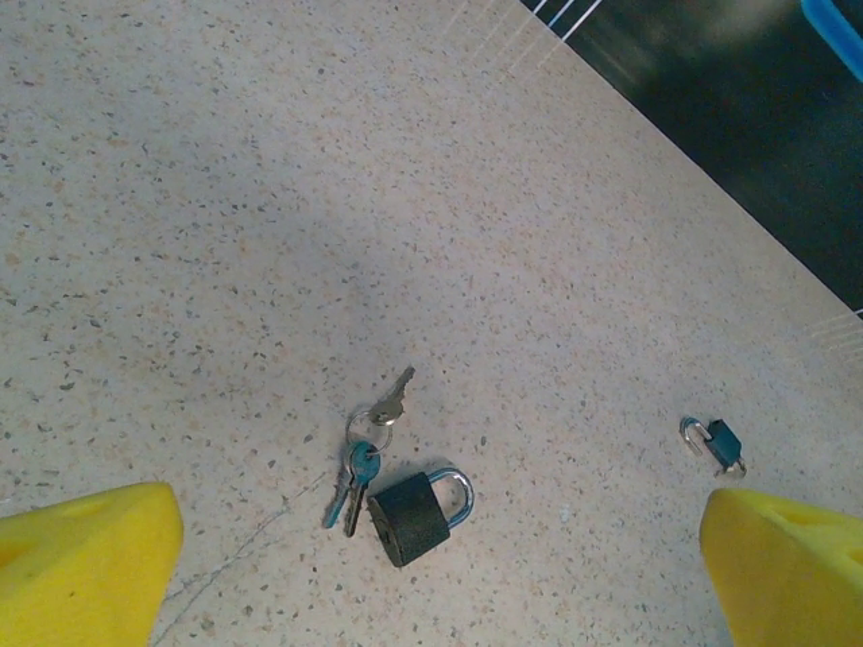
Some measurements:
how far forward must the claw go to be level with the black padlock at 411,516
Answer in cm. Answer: 9.7cm.
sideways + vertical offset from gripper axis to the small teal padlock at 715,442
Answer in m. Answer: 0.199m right, 0.175m down.
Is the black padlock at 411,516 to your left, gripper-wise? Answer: Yes.
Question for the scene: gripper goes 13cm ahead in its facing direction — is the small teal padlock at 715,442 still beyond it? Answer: Yes.
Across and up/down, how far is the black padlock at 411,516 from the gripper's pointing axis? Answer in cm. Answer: 1.2cm left, 10.6cm down.
